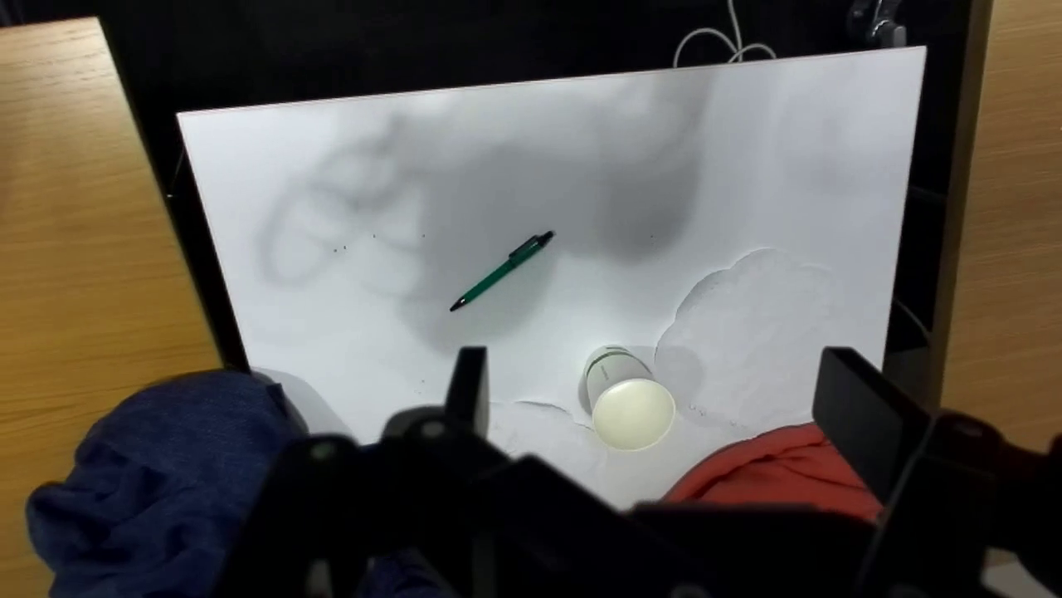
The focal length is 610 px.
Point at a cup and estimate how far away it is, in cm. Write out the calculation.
Location: (632, 404)
Edge pixels: (593, 424), (652, 374)
Span in pixels = √((652 - 593)² + (424 - 374)²) = 77 px
Actual span ≈ 8.0 cm
Distance = focal length · actual span / span in pixels = 610 · 8.0 / 77 = 63.4 cm
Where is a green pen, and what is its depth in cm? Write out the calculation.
Location: (540, 239)
Edge pixels: (450, 308), (552, 231)
Span in pixels = √((552 - 450)² + (308 - 231)²) = 128 px
Actual span ≈ 14.2 cm
Distance = focal length · actual span / span in pixels = 610 · 14.2 / 128 = 67.7 cm
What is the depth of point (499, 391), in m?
0.730
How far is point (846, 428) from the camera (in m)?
0.144
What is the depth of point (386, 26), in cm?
130.3
